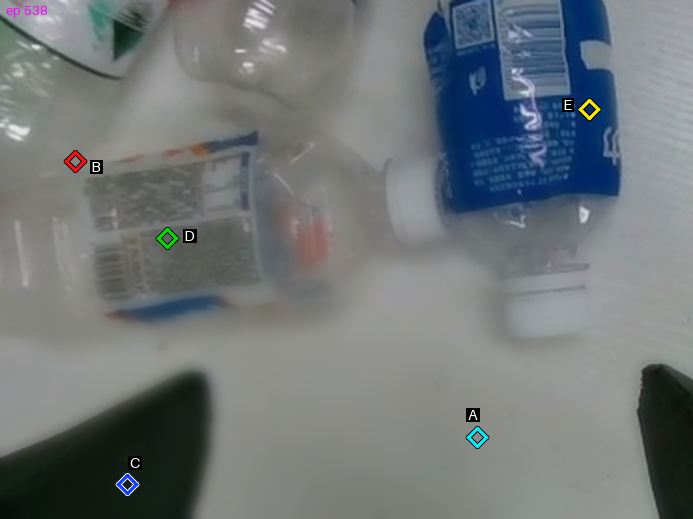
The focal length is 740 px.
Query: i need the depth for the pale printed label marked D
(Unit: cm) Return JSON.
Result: {"value_cm": 26.6}
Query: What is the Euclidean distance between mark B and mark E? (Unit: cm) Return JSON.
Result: {"value_cm": 23.6}
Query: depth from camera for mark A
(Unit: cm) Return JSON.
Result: {"value_cm": 28.9}
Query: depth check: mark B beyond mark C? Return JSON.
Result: {"value": true}
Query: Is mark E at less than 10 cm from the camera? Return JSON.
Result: {"value": false}
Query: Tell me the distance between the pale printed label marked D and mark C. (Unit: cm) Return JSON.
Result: {"value_cm": 15.9}
